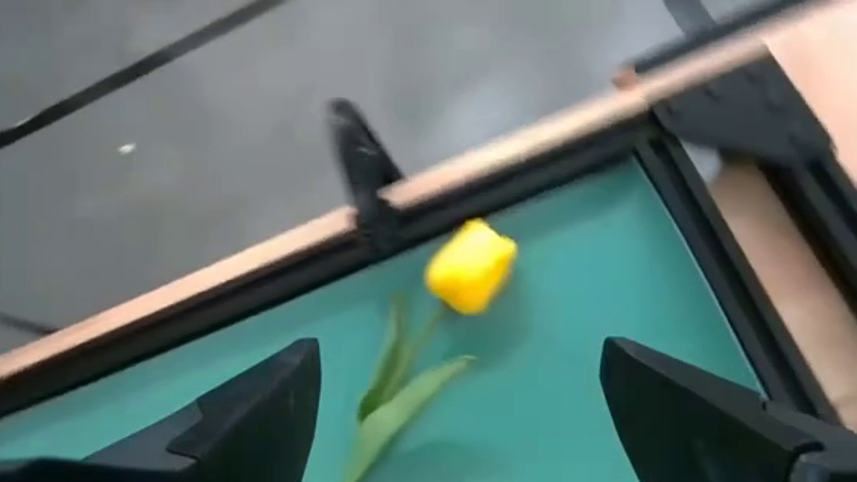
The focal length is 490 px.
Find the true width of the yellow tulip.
0.035m.
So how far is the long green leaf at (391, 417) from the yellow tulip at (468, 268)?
0.082m.
